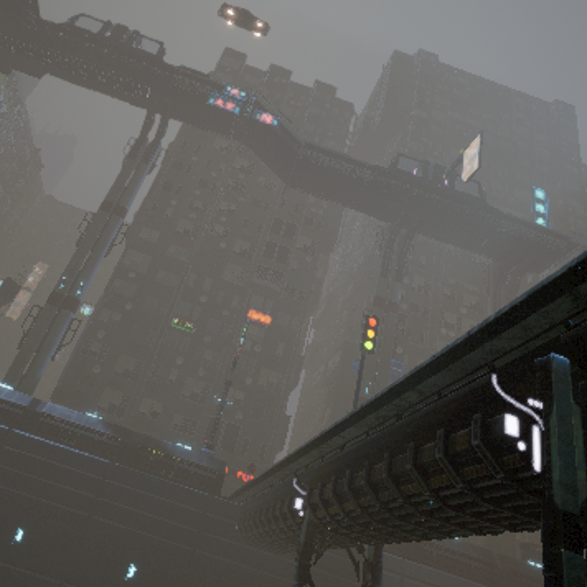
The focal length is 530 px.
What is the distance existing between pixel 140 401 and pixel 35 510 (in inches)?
548

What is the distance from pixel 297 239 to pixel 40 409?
99.2 ft

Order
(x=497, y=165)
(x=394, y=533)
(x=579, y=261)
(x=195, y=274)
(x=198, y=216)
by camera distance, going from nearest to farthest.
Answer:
1. (x=579, y=261)
2. (x=394, y=533)
3. (x=195, y=274)
4. (x=198, y=216)
5. (x=497, y=165)

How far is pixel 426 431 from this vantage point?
12232 millimetres

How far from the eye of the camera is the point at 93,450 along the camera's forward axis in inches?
1230

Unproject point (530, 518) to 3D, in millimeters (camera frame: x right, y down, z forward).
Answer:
(4524, 4268, 11079)

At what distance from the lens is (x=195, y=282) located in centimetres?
4797

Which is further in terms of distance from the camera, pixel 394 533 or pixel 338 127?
pixel 338 127

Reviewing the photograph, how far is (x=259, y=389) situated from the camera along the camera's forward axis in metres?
47.0

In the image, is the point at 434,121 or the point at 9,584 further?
the point at 434,121

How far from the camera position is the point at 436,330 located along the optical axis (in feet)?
176

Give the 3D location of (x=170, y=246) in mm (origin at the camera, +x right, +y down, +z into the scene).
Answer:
(-12095, -4730, 50612)

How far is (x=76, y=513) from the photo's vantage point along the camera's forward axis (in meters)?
29.4

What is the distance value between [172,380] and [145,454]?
40.0 feet

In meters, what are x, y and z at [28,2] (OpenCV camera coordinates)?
(-21.54, -23.65, 39.24)

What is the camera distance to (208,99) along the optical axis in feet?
137

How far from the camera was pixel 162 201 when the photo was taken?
166ft

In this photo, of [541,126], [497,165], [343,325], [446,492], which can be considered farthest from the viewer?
[541,126]

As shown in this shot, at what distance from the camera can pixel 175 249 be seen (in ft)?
166

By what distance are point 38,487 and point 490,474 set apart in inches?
1054

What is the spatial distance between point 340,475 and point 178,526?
16.9 meters

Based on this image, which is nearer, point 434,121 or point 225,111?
point 225,111

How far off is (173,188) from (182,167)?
3.08 meters
